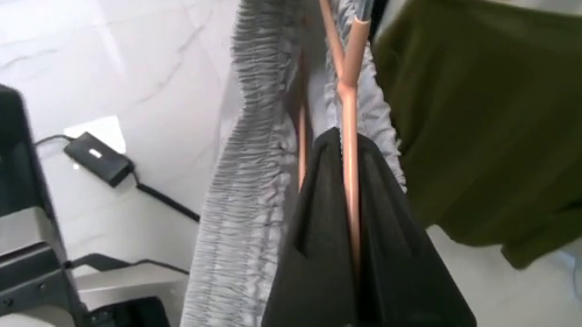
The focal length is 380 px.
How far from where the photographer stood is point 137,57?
4.888 ft

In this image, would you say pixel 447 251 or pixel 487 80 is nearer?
pixel 487 80

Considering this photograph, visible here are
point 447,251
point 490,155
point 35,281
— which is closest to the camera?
point 35,281

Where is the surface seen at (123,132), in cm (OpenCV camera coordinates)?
(-58.0, -11.2, 133.7)

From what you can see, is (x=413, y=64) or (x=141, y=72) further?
(x=141, y=72)

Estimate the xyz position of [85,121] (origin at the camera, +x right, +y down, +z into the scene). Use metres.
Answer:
(-0.711, -0.148, 1.334)

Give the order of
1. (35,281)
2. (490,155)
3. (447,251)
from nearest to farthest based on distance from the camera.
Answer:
(35,281)
(490,155)
(447,251)

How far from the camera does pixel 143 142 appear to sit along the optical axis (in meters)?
1.328

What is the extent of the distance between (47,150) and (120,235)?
40.0cm

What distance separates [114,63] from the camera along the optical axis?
4.797 feet

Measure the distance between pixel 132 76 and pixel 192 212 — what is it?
60.7 cm

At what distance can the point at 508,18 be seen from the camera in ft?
1.387

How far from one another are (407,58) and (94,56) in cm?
136.0

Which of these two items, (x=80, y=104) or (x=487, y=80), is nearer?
(x=487, y=80)

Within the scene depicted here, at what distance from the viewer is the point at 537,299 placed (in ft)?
3.759

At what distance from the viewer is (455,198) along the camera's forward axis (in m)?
0.686

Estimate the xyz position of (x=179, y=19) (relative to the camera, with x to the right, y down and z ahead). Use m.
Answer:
(-0.476, -0.626, 1.621)

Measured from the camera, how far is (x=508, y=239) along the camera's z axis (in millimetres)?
753

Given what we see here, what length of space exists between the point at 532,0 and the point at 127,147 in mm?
1353

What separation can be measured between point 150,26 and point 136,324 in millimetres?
1208

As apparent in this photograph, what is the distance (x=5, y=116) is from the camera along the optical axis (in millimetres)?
521

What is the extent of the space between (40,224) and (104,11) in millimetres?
1407

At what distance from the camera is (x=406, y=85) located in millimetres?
521
